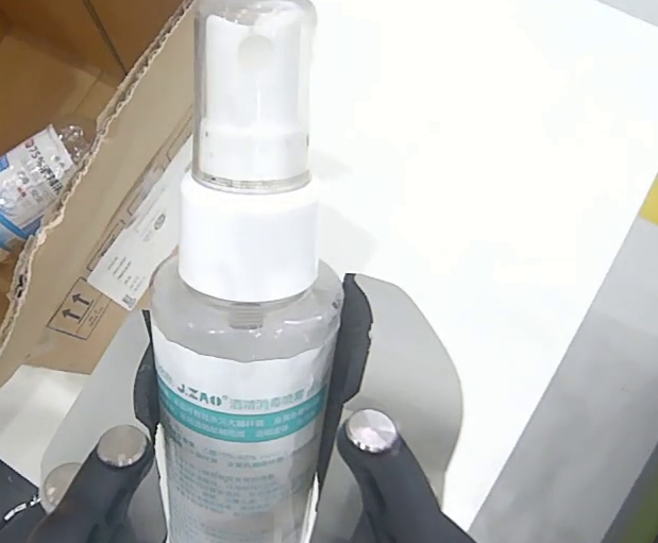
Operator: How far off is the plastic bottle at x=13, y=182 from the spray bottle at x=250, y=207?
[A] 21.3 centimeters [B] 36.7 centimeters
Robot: B
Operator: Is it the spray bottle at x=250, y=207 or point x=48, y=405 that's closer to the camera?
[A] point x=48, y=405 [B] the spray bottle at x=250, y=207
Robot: B
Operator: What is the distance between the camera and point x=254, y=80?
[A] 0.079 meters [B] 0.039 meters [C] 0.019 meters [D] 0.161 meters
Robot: A
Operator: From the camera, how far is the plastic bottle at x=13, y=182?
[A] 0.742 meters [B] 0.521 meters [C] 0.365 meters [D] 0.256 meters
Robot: C
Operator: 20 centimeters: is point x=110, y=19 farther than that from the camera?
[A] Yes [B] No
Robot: A
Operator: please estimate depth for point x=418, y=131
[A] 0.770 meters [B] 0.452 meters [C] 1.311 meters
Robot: B
